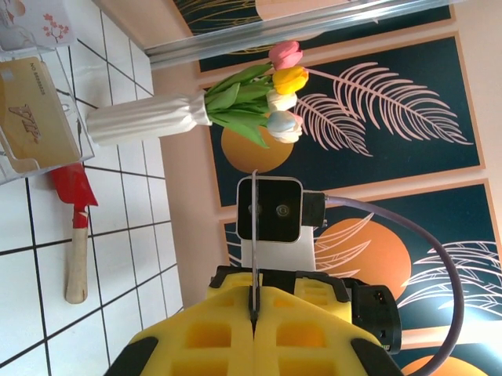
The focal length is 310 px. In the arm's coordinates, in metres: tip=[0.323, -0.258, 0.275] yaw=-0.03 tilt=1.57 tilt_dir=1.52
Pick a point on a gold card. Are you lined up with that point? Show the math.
Gold card: at (27, 117)
Going straight down, the gripper lands: left of the picture
Offset right in the picture: about -0.047 m (measured parallel to the ground, though from here the point appears right of the landing spot)
Offset up in the picture: about 0.190 m
Picture right, in the arm's axes = (cos(yaw), sin(yaw)) = (cos(-0.03), sin(-0.03)) = (1.000, -0.030)
Picture up, in the arm's axes = (-sin(yaw), cos(yaw)) = (0.030, 1.000)
Move = offset right * picture right + offset up * picture up = -0.047 * (1.000, -0.030) + 0.190 * (0.030, 1.000) = (-0.041, 0.191) m
Target = tip + move = (0.323, -0.258) + (-0.041, 0.191) = (0.282, -0.067) m
Length of the move = sqrt((-0.041)^2 + 0.191^2) = 0.195 m
Lined up (within 0.02 m)? 0.195 >= 0.02, so no
